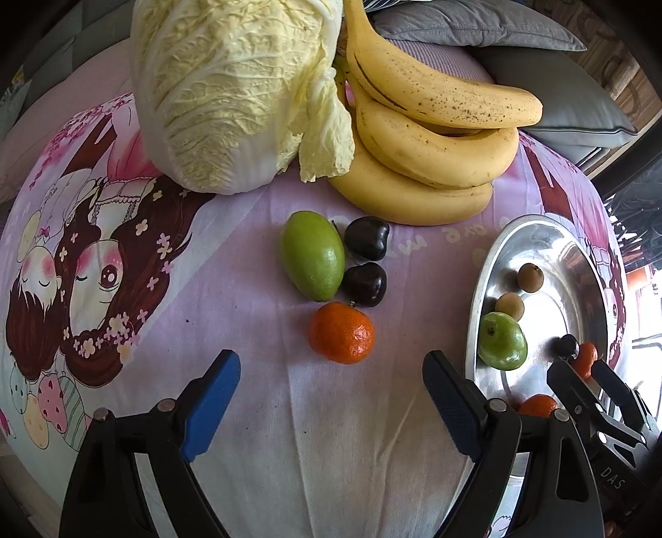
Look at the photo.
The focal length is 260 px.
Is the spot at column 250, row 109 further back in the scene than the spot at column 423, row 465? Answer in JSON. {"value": false}
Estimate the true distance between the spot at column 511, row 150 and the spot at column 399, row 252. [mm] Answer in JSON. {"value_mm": 135}
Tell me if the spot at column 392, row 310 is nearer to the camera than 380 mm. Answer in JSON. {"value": true}
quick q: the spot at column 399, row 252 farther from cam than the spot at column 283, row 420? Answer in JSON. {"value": true}
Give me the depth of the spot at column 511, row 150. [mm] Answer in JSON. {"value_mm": 146}
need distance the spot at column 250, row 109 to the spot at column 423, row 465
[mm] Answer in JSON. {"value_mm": 230}
